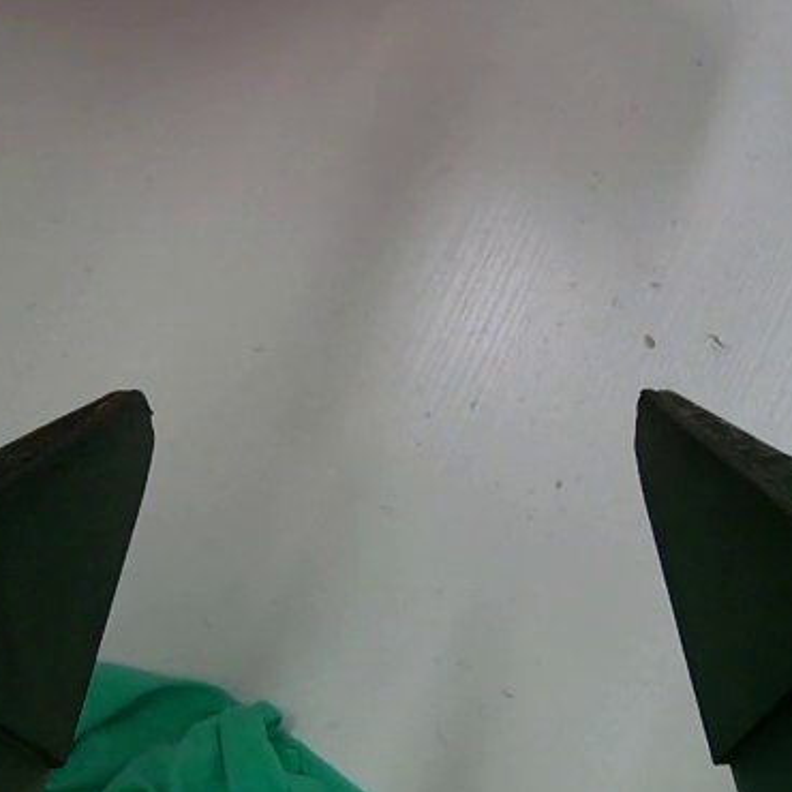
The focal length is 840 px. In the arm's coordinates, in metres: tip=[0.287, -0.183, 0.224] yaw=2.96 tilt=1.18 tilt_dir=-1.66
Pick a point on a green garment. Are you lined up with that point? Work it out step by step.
Green garment: at (168, 750)
Spot straight below the gripper: (518, 494)
Offset right in the image ≈ -0.135 m
Offset up in the image ≈ -0.097 m
Image right, in the arm's axes = (cos(yaw), sin(yaw)) = (cos(2.96), sin(2.96)) = (-0.984, 0.181)
Image up, in the arm's axes = (-sin(yaw), cos(yaw)) = (-0.181, -0.984)
Move = offset right × image right + offset up × image up = -0.135 × (-0.984, 0.181) + (-0.097) × (-0.181, -0.984) = (0.150, 0.071) m
New position = tip + move = (0.287, -0.183) + (0.150, 0.071) = (0.437, -0.112) m
Length of the move = √(0.150² + 0.071²) = 0.166 m
Lined up (within 0.02 m)? 0.166 ≥ 0.02, so no
